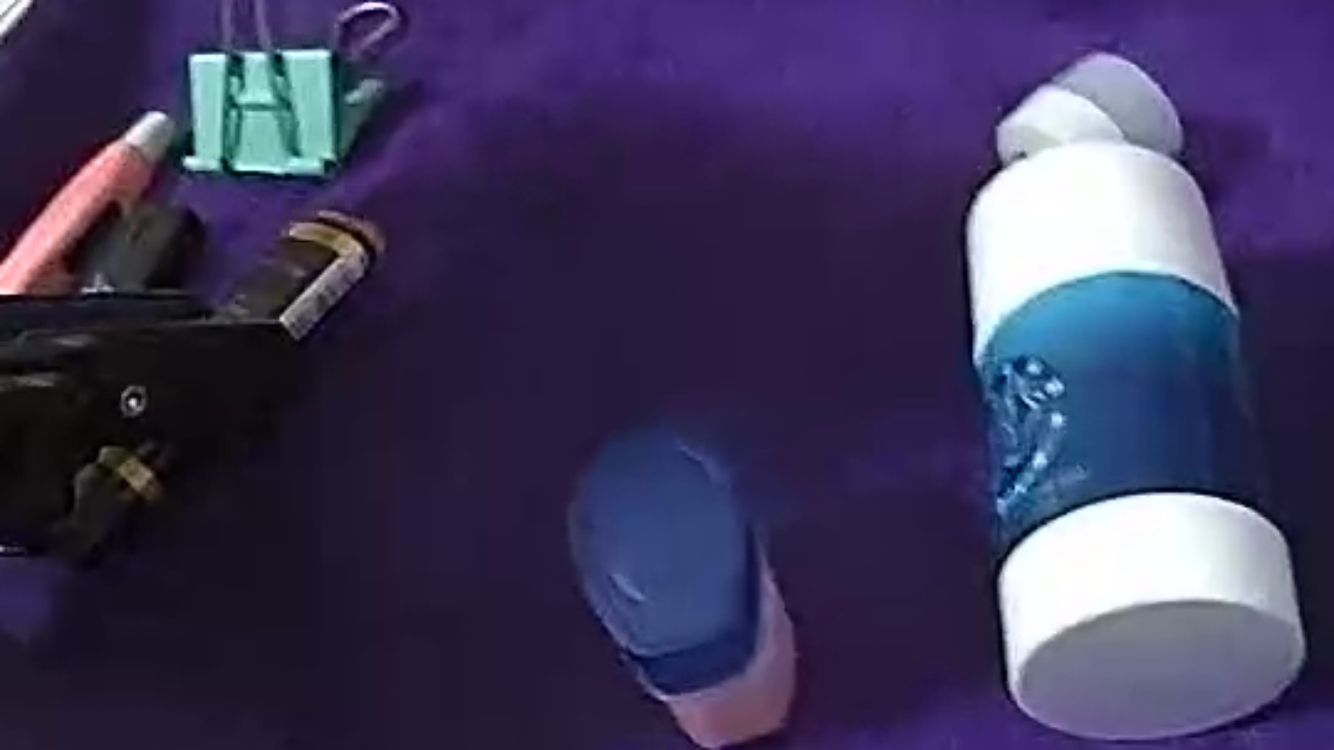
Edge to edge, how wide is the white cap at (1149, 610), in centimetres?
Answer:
3.4 centimetres
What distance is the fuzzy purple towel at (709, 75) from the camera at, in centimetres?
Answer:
28.1 centimetres
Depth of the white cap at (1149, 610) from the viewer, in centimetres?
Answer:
16.7 centimetres
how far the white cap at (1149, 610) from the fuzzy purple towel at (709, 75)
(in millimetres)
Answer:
165 millimetres
